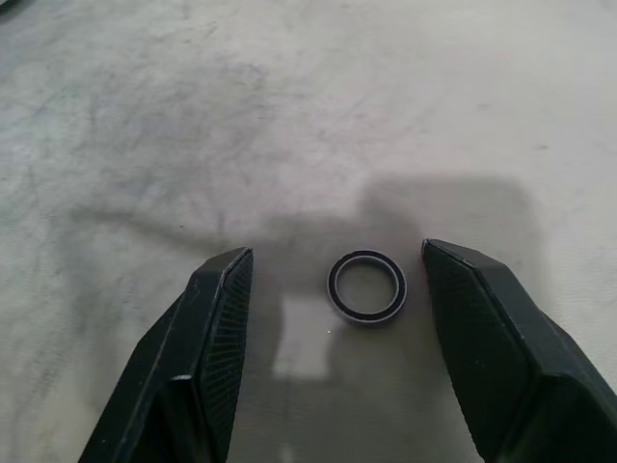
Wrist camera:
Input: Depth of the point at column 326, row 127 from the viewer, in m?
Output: 0.131 meters
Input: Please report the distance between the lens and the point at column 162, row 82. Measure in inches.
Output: 5.8 inches
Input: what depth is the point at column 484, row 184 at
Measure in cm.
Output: 11.5 centimeters
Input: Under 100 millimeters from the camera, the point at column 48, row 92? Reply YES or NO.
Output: NO
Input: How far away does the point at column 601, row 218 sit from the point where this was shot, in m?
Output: 0.107 meters
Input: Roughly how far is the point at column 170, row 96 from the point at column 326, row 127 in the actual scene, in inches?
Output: 2.4 inches
